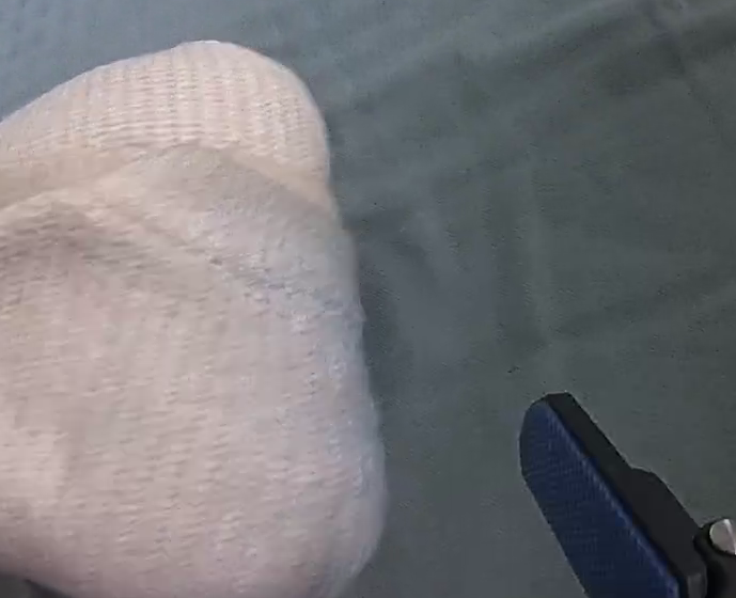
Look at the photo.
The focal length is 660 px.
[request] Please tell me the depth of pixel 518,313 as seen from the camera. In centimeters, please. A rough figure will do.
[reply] 24 cm.
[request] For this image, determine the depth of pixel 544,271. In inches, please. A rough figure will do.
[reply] 10 in.
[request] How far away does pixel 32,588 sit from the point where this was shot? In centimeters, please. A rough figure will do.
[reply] 30 cm.
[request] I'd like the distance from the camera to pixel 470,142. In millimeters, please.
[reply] 271 mm.
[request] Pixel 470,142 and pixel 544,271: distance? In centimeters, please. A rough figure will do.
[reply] 7 cm.
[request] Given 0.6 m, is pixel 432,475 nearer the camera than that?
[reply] Yes.
